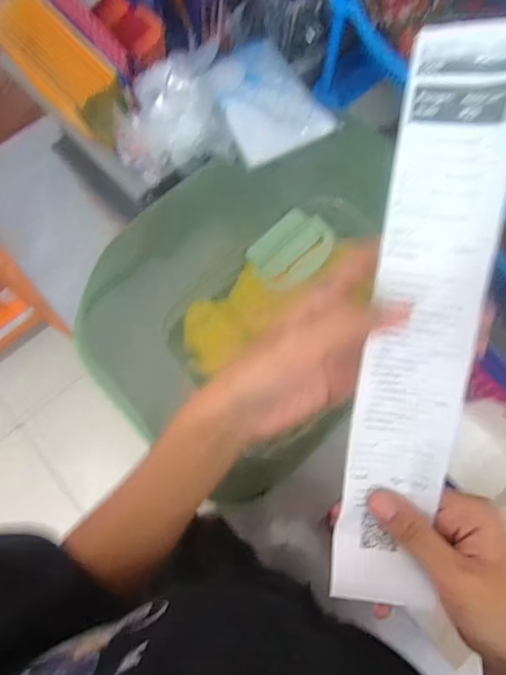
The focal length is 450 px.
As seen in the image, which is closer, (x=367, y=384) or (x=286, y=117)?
(x=367, y=384)

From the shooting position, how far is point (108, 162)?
0.528 meters

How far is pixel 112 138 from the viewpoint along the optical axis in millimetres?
520

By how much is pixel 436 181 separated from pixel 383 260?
46 mm

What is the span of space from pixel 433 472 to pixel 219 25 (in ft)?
1.784

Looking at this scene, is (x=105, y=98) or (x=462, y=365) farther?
(x=105, y=98)

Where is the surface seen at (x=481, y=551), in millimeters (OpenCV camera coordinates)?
(122, 114, 243)

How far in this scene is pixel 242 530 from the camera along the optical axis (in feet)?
1.670

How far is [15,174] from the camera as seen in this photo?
623mm

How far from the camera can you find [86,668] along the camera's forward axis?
7.86 inches

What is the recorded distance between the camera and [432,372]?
24.6 centimetres

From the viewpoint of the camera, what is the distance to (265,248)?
0.450 m

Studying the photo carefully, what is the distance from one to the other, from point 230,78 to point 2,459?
47.45 inches

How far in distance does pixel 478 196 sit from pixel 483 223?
0.045 feet

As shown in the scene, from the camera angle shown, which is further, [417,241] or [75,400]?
[75,400]

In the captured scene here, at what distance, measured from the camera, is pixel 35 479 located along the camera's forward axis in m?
1.266

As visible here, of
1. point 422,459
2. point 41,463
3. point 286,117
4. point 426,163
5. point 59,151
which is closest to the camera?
point 426,163

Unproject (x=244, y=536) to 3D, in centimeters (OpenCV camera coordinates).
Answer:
(-0.9, 22.2, 50.9)

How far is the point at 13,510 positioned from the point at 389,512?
1.282 m

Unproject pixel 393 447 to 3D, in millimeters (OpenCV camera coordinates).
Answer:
(80, 63, 259)

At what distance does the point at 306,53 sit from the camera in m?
0.578

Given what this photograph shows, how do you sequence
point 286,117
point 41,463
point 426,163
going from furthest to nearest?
point 41,463 > point 286,117 > point 426,163

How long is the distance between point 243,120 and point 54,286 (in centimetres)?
34.4
